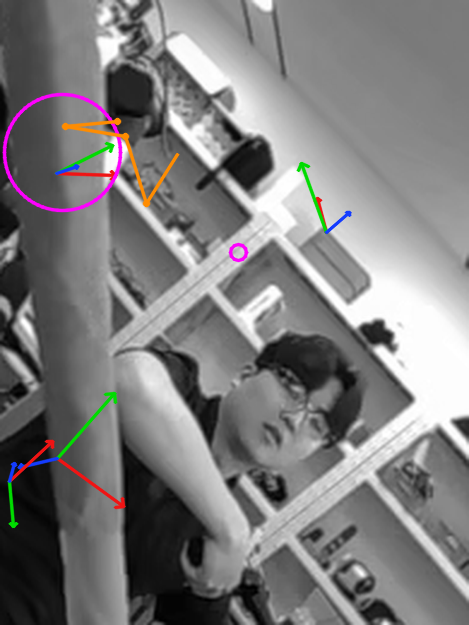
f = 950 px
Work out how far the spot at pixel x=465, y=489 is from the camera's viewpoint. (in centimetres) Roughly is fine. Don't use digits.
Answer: five hundred forty-two centimetres
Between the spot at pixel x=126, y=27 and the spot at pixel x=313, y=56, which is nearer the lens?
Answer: the spot at pixel x=126, y=27
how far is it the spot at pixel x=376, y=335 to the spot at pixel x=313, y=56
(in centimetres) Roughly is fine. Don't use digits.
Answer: one hundred fifty-eight centimetres
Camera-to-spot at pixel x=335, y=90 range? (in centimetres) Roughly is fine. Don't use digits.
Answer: five hundred fifty-two centimetres
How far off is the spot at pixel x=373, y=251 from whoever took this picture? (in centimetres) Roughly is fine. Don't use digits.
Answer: five hundred seventy-five centimetres
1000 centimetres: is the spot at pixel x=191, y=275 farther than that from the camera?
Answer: no
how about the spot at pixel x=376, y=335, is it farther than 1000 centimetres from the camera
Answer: no
